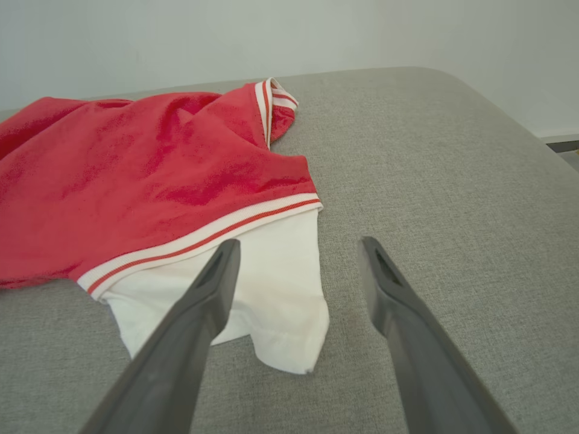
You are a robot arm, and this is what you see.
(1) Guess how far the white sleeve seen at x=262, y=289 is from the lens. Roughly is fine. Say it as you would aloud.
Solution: Seventeen centimetres
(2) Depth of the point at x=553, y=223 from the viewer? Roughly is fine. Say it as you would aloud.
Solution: Twenty-one centimetres
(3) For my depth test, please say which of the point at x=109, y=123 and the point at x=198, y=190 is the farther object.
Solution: The point at x=109, y=123
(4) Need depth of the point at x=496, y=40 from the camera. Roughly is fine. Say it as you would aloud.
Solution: Fifty-nine centimetres
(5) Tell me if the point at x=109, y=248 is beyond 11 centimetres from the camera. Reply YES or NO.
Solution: YES
